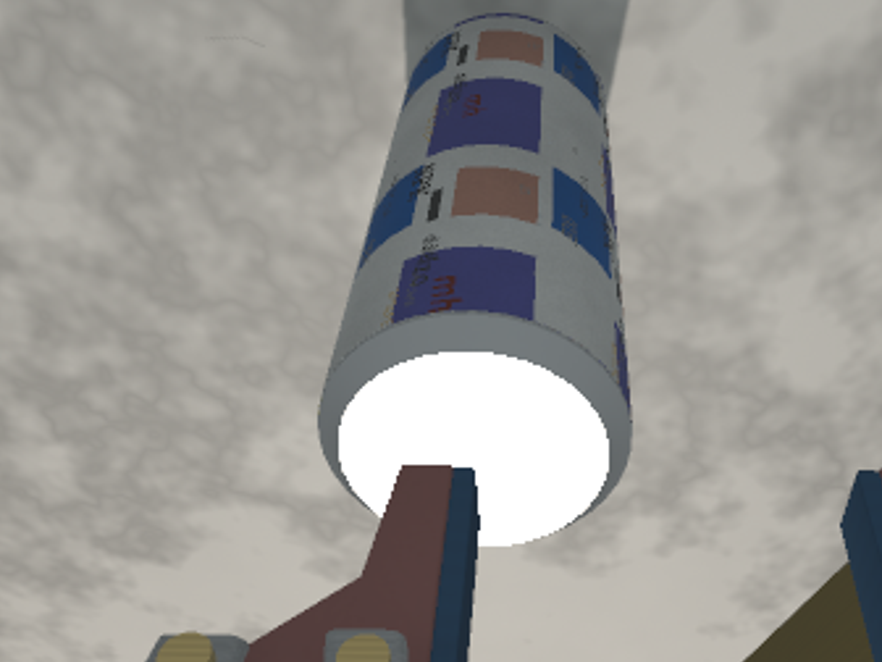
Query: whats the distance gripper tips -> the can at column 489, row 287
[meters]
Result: I estimate 0.060 m.
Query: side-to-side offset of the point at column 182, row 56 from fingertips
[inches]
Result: 4.3 in left, more or less.
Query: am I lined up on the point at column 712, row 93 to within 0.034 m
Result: no
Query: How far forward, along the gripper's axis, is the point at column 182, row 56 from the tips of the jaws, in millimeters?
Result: Roughly 176 mm ahead of the tips.
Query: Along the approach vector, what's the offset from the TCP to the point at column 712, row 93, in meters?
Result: About 0.177 m.
